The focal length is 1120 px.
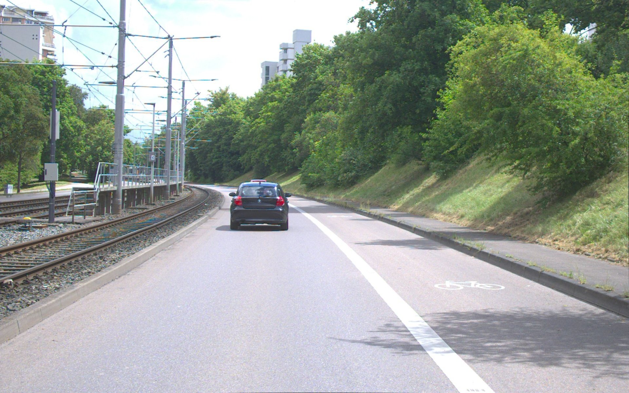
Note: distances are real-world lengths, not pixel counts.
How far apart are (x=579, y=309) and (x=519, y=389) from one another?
5398 mm

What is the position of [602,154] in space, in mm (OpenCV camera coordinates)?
(6899, -908, 26663)

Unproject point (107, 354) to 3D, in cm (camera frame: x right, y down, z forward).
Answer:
(-177, 139, 967)

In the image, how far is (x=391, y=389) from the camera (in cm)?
833

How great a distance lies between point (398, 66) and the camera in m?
58.3

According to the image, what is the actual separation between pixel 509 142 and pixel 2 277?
13.8m

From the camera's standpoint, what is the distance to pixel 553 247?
22973mm

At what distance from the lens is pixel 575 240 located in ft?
75.0

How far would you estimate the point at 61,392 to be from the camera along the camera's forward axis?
7.94 metres

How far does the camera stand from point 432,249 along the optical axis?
81.0 ft

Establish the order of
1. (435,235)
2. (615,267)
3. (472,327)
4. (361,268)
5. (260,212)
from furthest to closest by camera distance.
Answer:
1. (260,212)
2. (435,235)
3. (361,268)
4. (615,267)
5. (472,327)

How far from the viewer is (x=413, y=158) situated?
6947 centimetres

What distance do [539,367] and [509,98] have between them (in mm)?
18865

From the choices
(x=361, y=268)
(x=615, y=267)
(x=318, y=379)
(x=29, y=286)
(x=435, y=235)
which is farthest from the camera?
(x=435, y=235)

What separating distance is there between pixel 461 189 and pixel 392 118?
51.0 ft

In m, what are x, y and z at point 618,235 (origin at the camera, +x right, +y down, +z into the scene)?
(5.58, 0.78, 20.46)

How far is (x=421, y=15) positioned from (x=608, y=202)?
3190cm

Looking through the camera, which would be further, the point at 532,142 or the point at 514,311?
the point at 532,142

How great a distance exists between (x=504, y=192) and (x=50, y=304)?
2525cm

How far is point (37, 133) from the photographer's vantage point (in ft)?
256

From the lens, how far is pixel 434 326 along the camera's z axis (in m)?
11.9

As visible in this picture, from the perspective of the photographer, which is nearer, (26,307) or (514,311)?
(26,307)

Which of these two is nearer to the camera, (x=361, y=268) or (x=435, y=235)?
(x=361, y=268)
